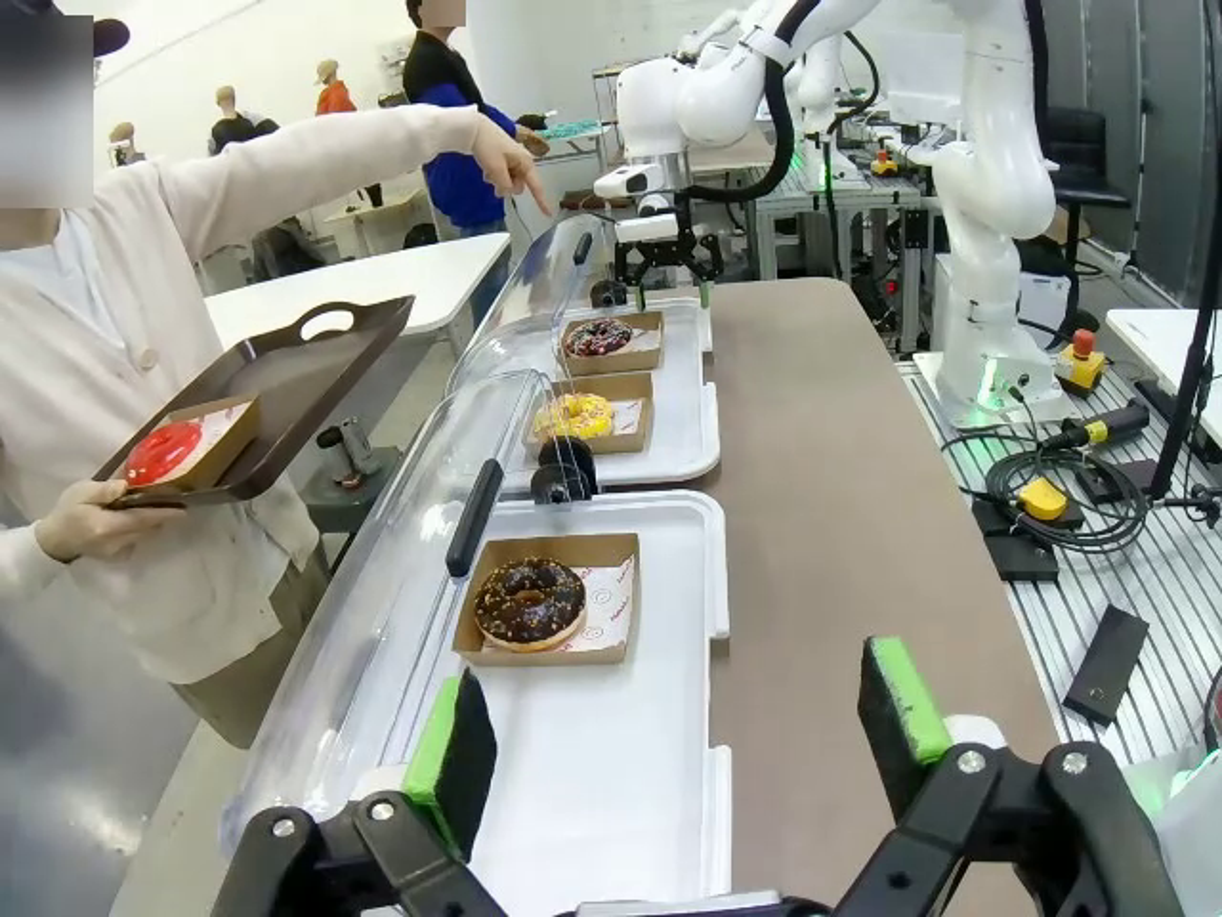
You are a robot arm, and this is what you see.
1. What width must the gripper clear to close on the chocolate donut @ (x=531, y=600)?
In reality, the chocolate donut @ (x=531, y=600) is 9.2 cm wide.
